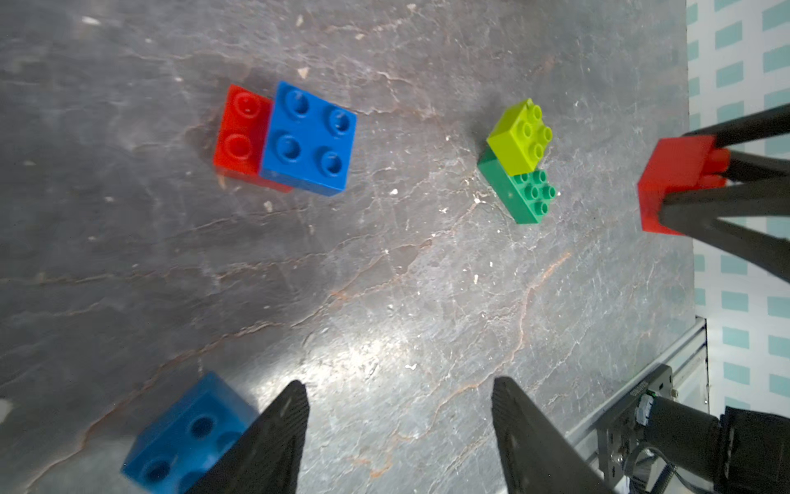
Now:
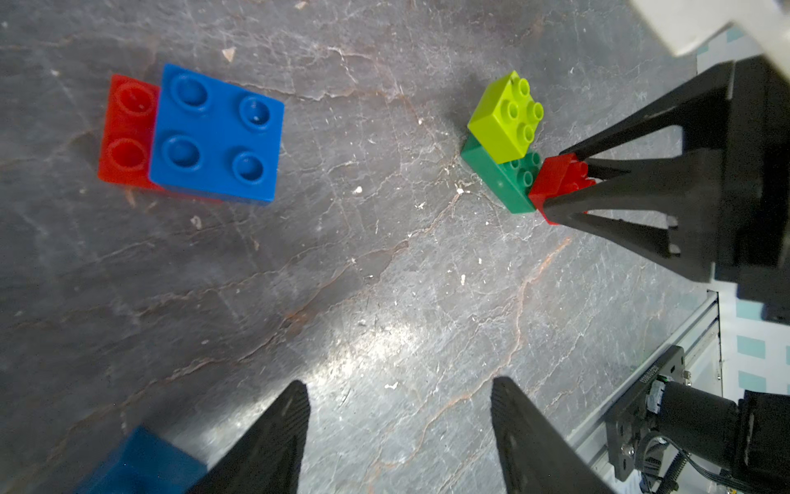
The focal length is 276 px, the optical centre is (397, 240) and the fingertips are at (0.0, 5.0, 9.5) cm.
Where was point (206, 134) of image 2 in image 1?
[305, 136]
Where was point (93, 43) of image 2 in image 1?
[206, 58]
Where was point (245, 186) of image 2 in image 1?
[328, 178]
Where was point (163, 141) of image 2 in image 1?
[277, 138]
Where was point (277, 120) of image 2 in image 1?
[353, 129]
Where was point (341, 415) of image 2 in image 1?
[368, 387]
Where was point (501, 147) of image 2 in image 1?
[514, 161]
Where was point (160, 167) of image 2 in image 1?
[272, 158]
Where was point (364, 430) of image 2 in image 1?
[386, 403]
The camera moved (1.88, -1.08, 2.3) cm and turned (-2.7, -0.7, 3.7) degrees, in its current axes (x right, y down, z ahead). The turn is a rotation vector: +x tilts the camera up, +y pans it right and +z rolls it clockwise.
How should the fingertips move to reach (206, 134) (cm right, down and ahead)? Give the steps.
Same point in image 1: (305, 136)
Lens distortion: small
With the camera's turn undone = (305, 136) rotated by (2.7, 0.7, -3.7) degrees = (300, 128)
Parallax in x = 300 − 206 = 94 px
Pixels from centre = 300 − 397 = -97 px
Depth = (focal length × move right − pixels from centre × move ahead) / parallax = (276 × 1.88 − (-97) × 2.3) / 94 = (518.88 − (-223.1)) / 94 = 741.98 / 94 = 7.9 cm
Right of the camera ≈ -5.5 cm
Down from the camera ≈ -2.8 cm
From the fingertips = (right, down, depth) − fingertips = (-5.5, -2.8, 7.9) − (0.0, 5.0, 9.5) = (-5.5, -7.8, -1.6) cm
Between the fingers? no
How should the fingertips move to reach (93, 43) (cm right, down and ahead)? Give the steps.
Same point in image 1: (206, 58)
Lens distortion: small
With the camera's turn undone = (206, 58) rotated by (2.7, 0.7, -3.7) degrees = (193, 54)
Parallax in x = 193 − 93 = 100 px
Pixels from centre = 193 − 397 = -204 px
Depth = (focal length × move right − pixels from centre × move ahead) / parallax = (276 × 1.88 − (-204) × 2.3) / 100 = (518.88 − (-469.2)) / 100 = 988.08 / 100 = 9.9 cm
Right of the camera ≈ -11.0 cm
Down from the camera ≈ -6.6 cm
From the fingertips = (right, down, depth) − fingertips = (-11.0, -6.6, 9.9) − (0.0, 5.0, 9.5) = (-11.0, -11.6, 0.4) cm
Between the fingers? no
